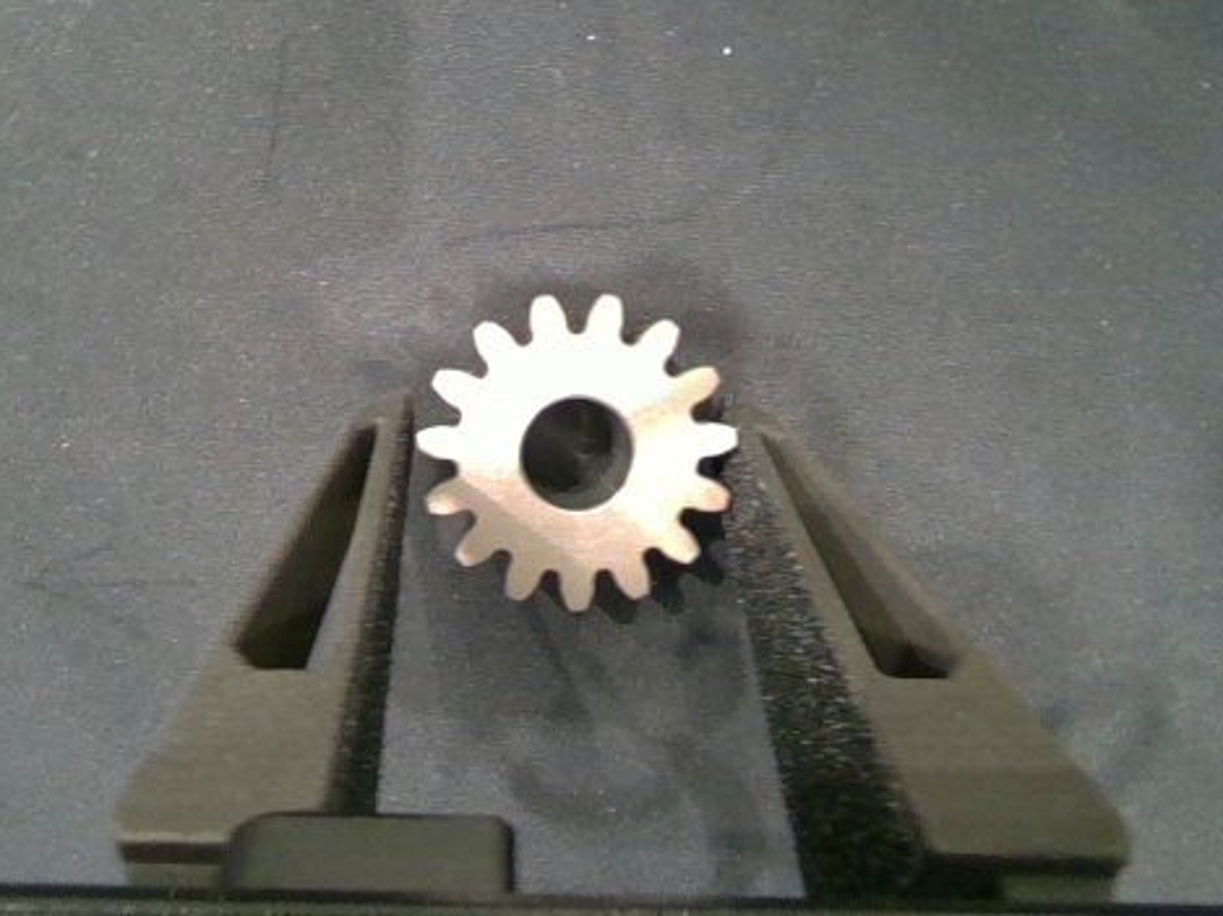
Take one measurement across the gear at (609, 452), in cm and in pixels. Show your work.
Physical size ≈ 3.9 cm
Edges: (423, 452), (723, 452)
Apparent size = 723 - 423 = 300 px
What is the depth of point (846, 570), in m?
0.093
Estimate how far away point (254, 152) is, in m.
0.130
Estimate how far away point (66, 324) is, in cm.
13.3
